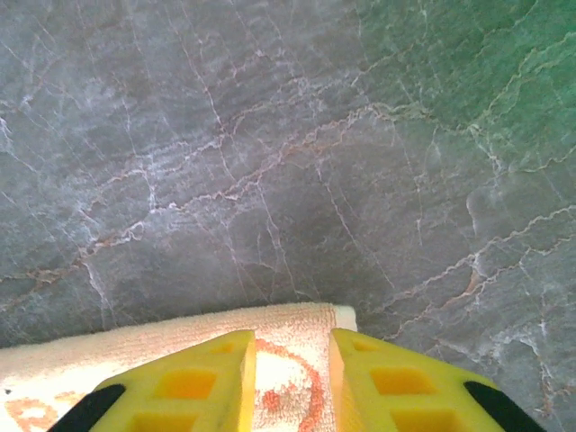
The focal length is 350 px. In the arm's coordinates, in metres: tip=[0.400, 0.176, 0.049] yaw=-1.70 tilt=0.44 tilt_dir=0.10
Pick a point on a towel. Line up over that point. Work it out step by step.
Towel: at (45, 377)
Where the gripper would land: (301, 314)
Offset right in the image ≈ -0.089 m
Offset up in the image ≈ -0.023 m
Image right, in the arm's axes = (cos(yaw), sin(yaw)) = (cos(-1.70), sin(-1.70)) = (-0.129, -0.992)
Image up, in the arm's axes = (-sin(yaw), cos(yaw)) = (0.992, -0.129)
Move = offset right × image right + offset up × image up = -0.089 × (-0.129, -0.992) + (-0.023) × (0.992, -0.129) = (-0.011, 0.091) m
New position = tip + move = (0.400, 0.176) + (-0.011, 0.091) = (0.389, 0.267) m
Distance to move = √((-0.011)² + 0.091²) = 0.092 m
Already lined up (within 0.02 m)? 0.092 ≥ 0.02, so no
